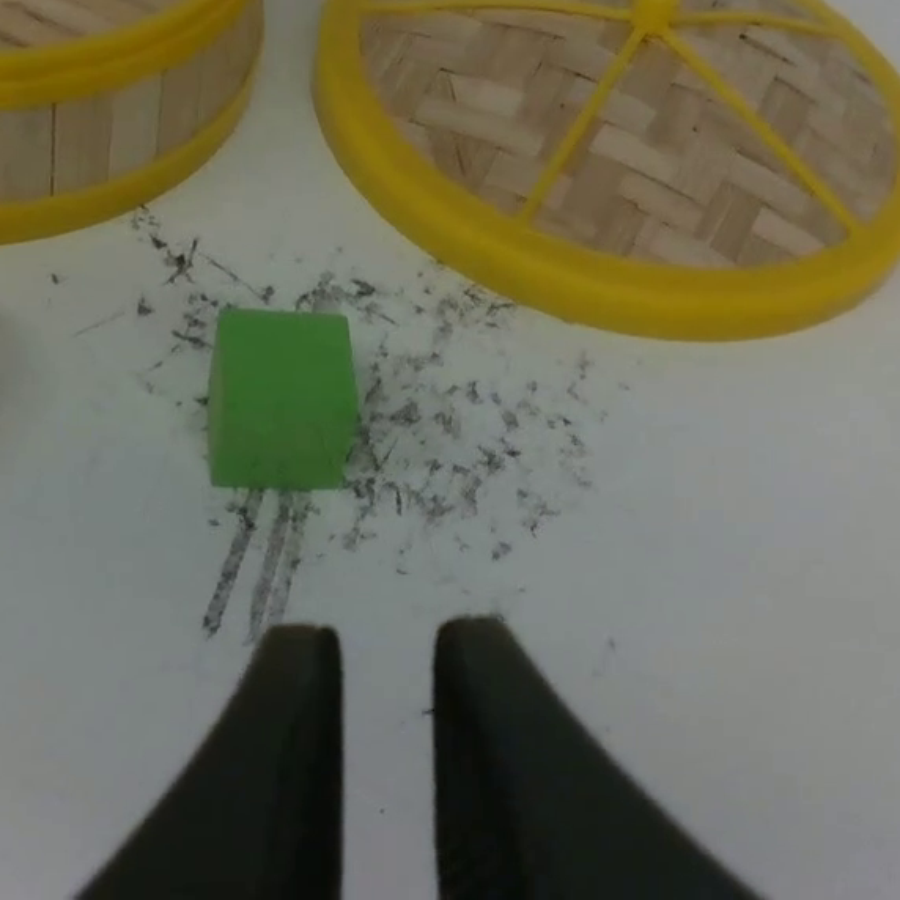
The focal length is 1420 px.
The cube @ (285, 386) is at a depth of 14.2 inches.
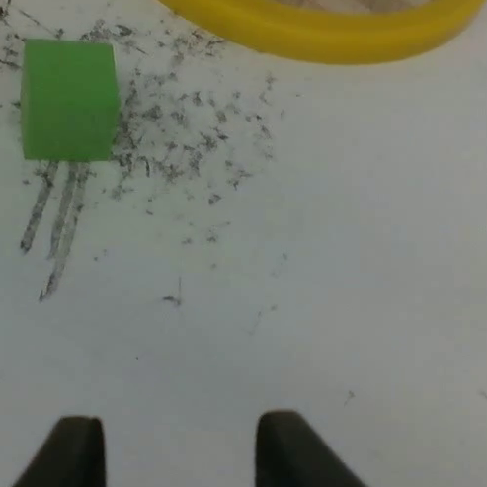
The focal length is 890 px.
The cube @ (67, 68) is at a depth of 13.5 inches.
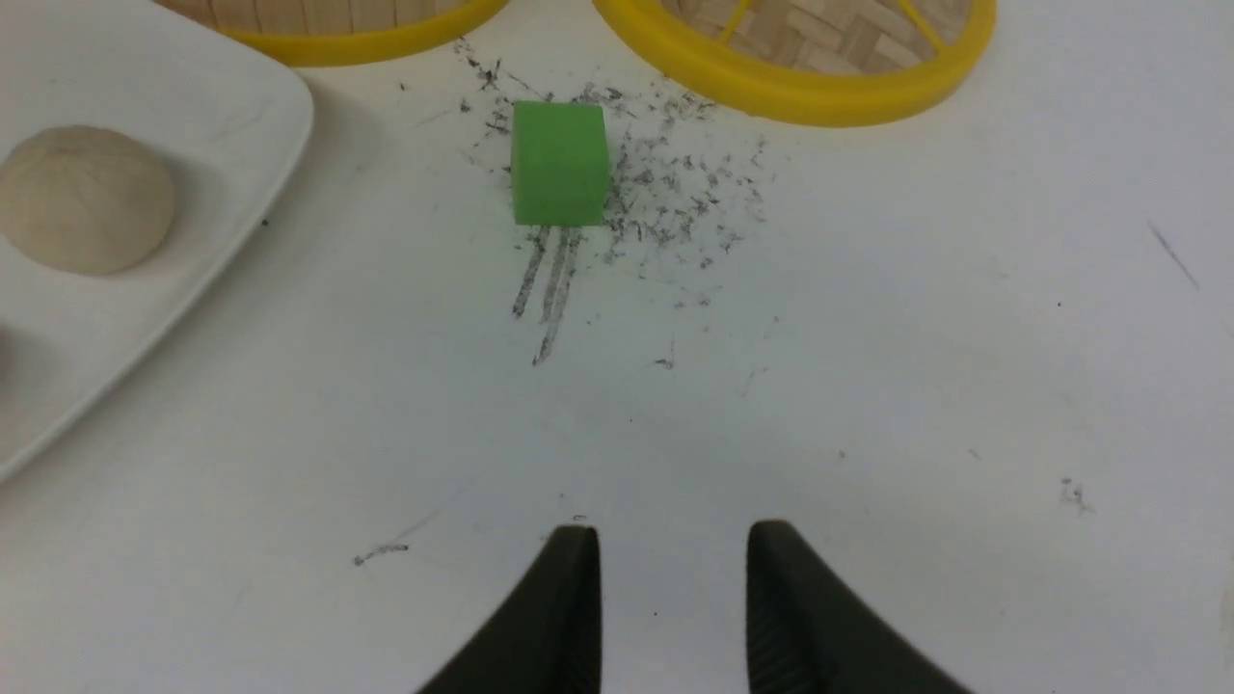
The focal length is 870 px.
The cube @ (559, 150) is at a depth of 12.9 inches.
